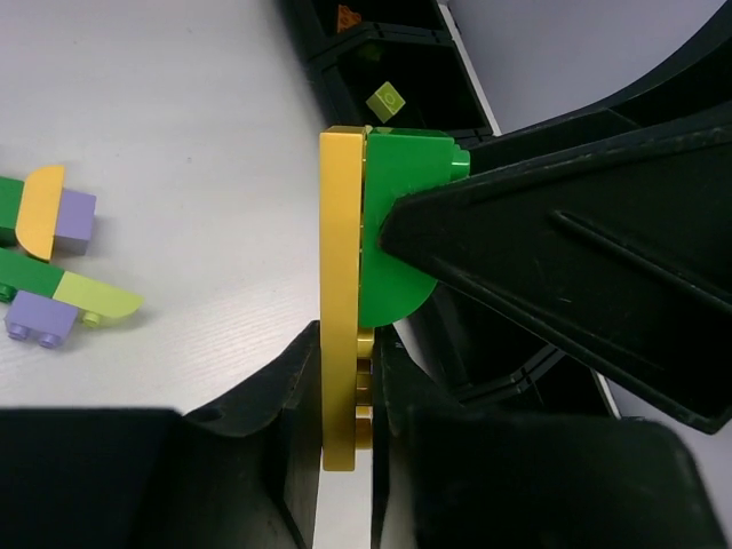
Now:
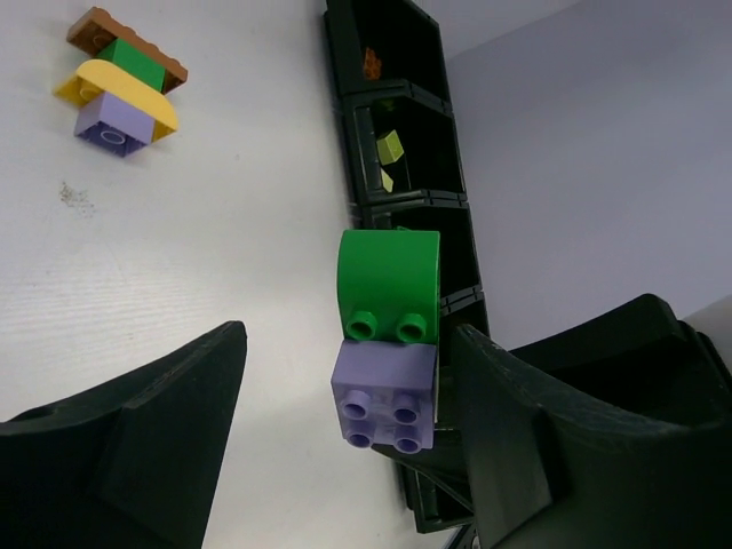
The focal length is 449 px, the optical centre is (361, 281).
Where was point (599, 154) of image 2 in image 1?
[673, 25]
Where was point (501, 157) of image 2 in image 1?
[548, 73]
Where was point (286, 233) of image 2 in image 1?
[263, 221]
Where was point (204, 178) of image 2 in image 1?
[151, 187]
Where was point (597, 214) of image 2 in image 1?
hidden
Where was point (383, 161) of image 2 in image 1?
[382, 119]
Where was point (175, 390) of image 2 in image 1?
on the gripper
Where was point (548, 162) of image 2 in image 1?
[606, 60]
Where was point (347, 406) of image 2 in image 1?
moved
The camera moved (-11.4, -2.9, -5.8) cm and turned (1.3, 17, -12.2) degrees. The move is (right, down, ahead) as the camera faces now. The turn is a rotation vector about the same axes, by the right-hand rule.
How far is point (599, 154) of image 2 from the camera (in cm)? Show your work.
Same point in image 1: (673, 25)
Lens distortion: small
Without the rotation = (673, 25) rotated by (-1.3, -17, 12.2) degrees = (540, 122)
Disparity in x = 540 - 599 = -59 px
Pixels from centre = 540 - 361 = 179 px
Depth = (focal length * move right - pixels from centre * move ahead) / disparity = (449 * (-11.4) - 179 * (-5.8)) / (-59) = (-5118.6 - (-1038.2)) / (-59) = -4080.4 / (-59) = 69.2 cm
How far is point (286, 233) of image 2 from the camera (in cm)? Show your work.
Same point in image 1: (263, 221)
Lens distortion: small
Without the rotation = (263, 221) rotated by (-1.3, -17, 12.2) degrees = (127, 188)
Disparity in x = 127 - 286 = -159 px
Pixels from centre = 127 - 361 = -234 px
Depth = (focal length * move right - pixels from centre * move ahead) / disparity = (449 * (-11.4) - (-234) * (-5.8)) / (-159) = (-5118.6 - 1357.2) / (-159) = -6475.8 / (-159) = 40.7 cm
